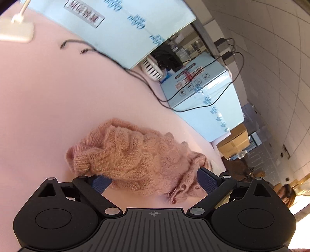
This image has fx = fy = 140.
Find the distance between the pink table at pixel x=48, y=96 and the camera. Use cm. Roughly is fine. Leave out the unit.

15

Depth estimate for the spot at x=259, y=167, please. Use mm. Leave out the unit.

4548

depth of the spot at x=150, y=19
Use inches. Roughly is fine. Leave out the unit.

12

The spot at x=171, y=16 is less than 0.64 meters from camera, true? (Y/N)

Y

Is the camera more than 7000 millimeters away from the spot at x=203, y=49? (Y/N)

N

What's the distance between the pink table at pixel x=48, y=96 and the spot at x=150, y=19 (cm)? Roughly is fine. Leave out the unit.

32

